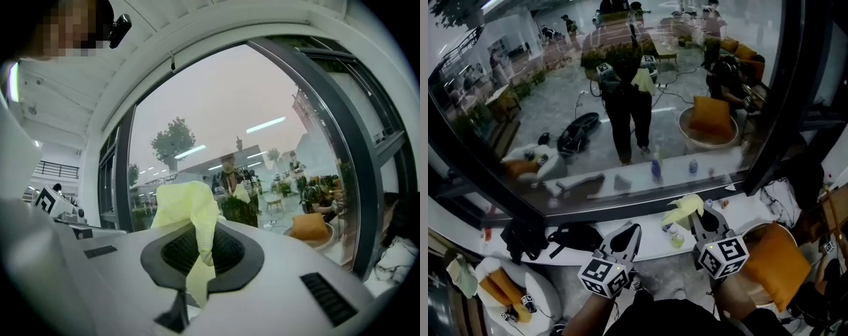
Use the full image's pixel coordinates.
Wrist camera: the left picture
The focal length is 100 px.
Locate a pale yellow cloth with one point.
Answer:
(186, 203)

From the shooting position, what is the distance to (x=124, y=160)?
2.771 feet
